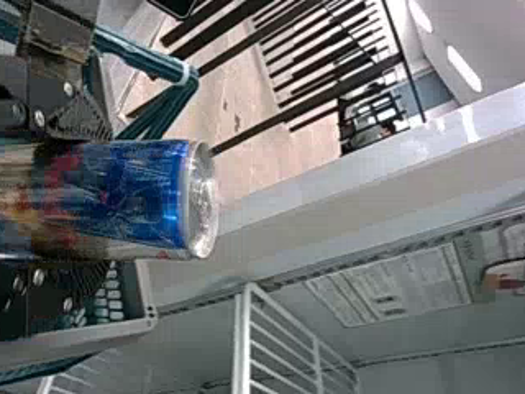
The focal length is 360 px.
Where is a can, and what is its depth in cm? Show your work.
Pixel: (84, 201)
Endpoints: (72, 143), (74, 258)
Size in pixels = √((74 − 72)² + (258 − 143)²) = 115 px
Actual size ≈ 4.9 cm
Distance = focal length × actual size ÷ size in pixels = 360 × 4.9 ÷ 115 = 15.3 cm
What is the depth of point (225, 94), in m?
2.028
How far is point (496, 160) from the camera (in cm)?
24.0
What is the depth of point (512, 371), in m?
0.457
